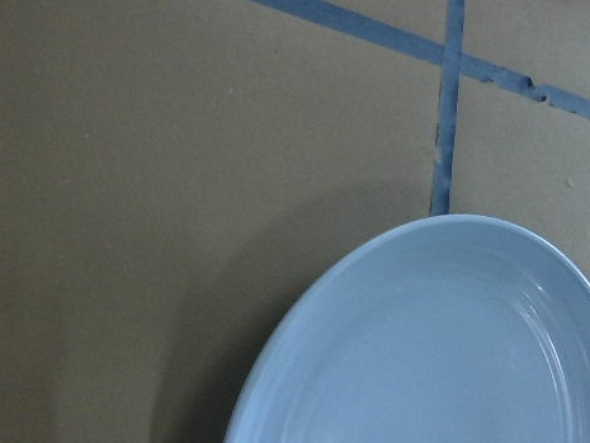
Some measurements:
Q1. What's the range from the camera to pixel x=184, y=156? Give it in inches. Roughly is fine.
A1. The depth is 8 inches.

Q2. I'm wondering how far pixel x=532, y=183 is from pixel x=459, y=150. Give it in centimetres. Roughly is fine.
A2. Approximately 5 centimetres.

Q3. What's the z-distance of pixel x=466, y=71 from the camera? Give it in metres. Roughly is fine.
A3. 0.26 metres.

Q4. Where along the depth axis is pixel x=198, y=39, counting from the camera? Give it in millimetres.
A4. The depth is 207 millimetres.

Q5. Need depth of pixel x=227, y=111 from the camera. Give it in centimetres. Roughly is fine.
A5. Pixel x=227, y=111 sits about 21 centimetres away.

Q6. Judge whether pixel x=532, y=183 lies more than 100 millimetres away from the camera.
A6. yes

